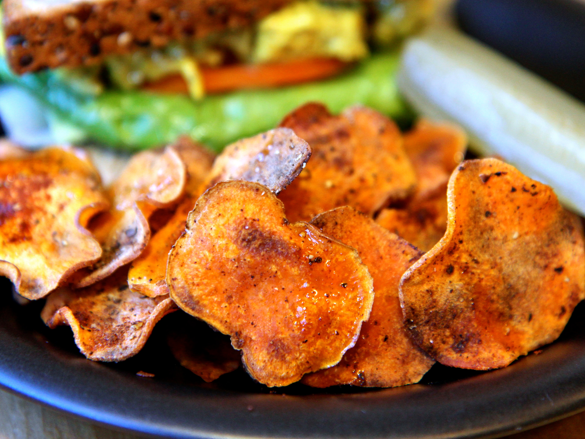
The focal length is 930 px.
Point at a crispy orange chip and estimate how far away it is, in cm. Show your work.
Position in the image: (495, 270)
Endpoints: (455, 366), (535, 181)
Span in pixels = √((535 - 455)² + (366 - 181)²) = 202 px
Real span ≈ 4.4 cm
Distance = focal length × real span / span in pixels = 930 × 4.4 / 202 = 20.3 cm
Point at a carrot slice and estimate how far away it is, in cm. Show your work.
Position in the image: (254, 76)
Endpoints: (144, 88), (344, 66)
Span in pixels = √((344 - 144)² + (88 - 66)²) = 201 px
Real span ≈ 6.2 cm
Distance = focal length × real span / span in pixels = 930 × 6.2 / 201 = 28.7 cm
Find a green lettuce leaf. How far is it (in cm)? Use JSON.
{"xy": [107, 112], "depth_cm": 27.4}
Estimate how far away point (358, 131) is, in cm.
23.1
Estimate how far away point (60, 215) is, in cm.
21.7
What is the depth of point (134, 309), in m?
0.205
